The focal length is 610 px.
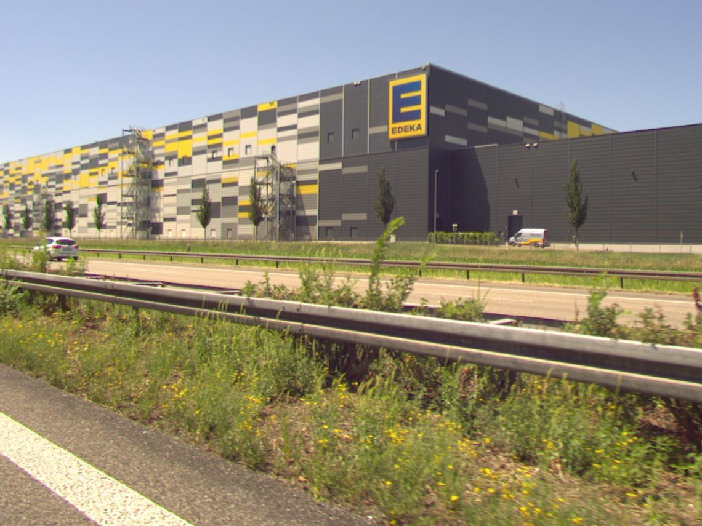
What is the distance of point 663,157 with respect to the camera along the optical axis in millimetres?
75798

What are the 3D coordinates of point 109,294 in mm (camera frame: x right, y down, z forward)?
(-3314, 419, 8804)

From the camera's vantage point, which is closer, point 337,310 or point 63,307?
point 63,307

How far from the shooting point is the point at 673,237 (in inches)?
2966

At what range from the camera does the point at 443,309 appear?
13564 millimetres

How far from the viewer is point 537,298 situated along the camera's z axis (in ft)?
59.4

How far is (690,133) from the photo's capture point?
2893 inches

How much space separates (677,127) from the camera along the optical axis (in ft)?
244

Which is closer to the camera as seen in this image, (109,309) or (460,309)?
(109,309)

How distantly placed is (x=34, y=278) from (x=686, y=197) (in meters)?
79.7

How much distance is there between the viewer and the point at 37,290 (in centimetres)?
1081

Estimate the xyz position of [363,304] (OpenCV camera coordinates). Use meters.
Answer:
(0.32, 0.93, 14.14)

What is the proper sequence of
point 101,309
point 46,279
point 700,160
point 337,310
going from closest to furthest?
point 46,279 → point 101,309 → point 337,310 → point 700,160

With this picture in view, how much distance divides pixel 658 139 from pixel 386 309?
7589cm

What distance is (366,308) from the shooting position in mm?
13389

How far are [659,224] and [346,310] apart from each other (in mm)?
75415

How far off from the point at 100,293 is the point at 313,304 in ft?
18.3

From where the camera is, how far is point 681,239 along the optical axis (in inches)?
2946

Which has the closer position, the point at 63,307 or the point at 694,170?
the point at 63,307

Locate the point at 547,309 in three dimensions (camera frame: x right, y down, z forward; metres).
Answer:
(4.54, 1.05, 13.94)

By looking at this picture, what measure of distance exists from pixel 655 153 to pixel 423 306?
7459cm

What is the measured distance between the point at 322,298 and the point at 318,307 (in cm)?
250

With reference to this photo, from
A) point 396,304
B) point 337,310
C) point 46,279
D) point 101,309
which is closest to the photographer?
point 46,279
